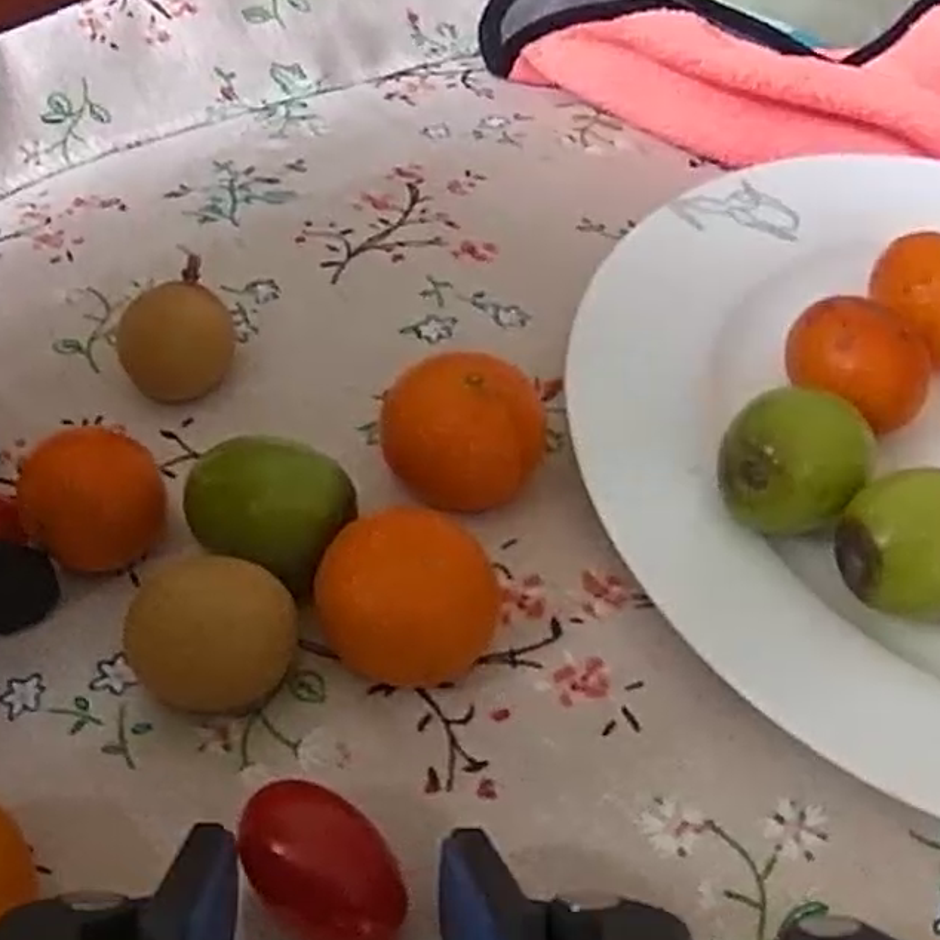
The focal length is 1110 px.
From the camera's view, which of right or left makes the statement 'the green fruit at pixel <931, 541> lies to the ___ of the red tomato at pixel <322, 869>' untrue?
left
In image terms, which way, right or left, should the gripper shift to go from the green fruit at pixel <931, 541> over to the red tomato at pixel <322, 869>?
left
